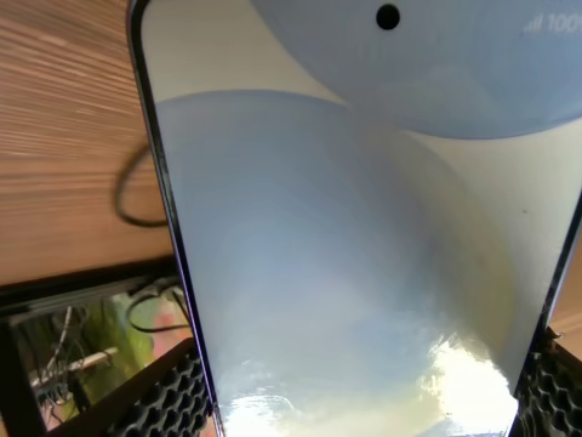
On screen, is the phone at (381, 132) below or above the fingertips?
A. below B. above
B.
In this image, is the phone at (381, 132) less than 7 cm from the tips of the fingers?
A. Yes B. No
A.
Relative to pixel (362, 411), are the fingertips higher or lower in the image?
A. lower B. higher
B.
